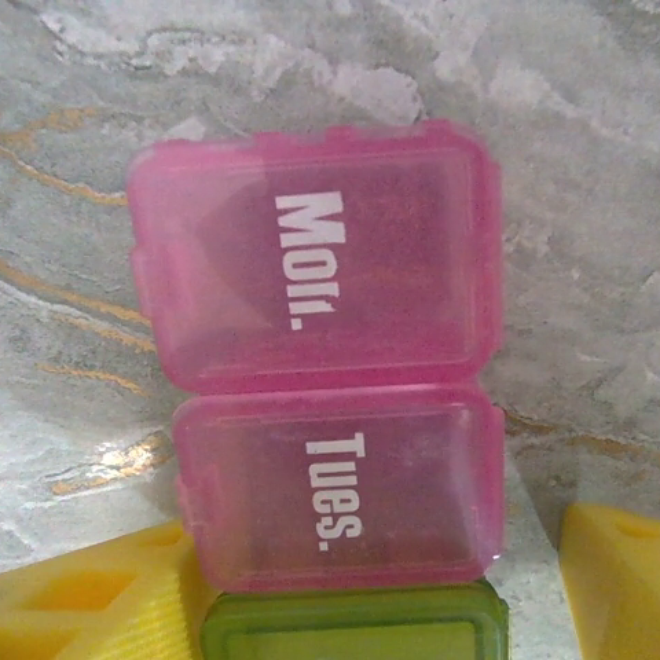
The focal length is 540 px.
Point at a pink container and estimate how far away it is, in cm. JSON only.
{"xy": [369, 487], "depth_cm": 6.6}
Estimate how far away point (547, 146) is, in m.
0.077
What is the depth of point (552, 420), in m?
0.089
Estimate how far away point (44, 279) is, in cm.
8.2
